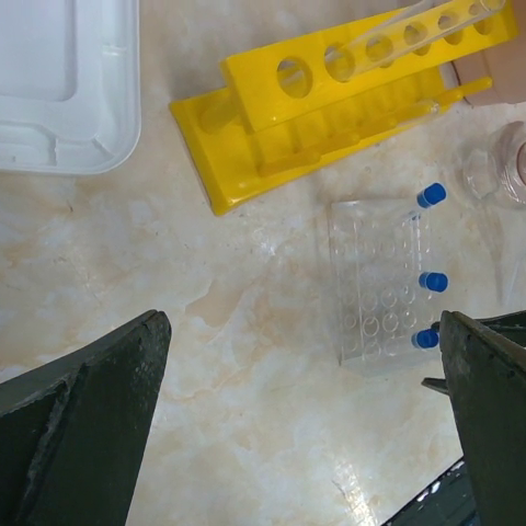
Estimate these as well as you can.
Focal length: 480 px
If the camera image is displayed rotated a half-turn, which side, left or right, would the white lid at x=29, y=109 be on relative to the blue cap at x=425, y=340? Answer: right
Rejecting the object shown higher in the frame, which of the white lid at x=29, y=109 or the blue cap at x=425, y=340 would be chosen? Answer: the blue cap
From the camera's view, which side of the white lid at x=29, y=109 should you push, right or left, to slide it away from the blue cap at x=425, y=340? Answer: right
